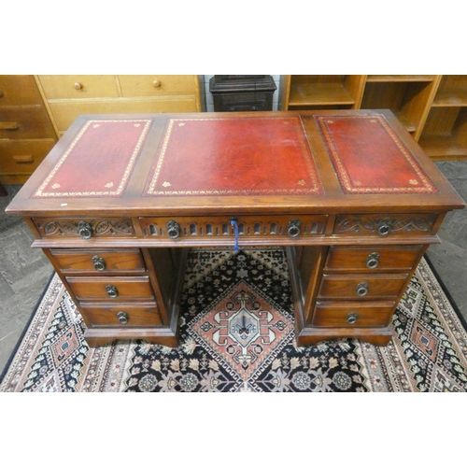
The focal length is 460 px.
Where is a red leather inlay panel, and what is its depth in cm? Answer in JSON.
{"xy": [234, 158], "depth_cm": 162.1}
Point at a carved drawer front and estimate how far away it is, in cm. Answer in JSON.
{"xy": [228, 226], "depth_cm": 151.5}
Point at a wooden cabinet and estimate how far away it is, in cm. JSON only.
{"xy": [116, 95], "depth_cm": 255.0}
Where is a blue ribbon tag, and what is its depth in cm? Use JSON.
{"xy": [236, 234], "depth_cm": 151.5}
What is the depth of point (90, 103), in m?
2.564
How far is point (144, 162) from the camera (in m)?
1.612
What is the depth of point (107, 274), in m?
1.668
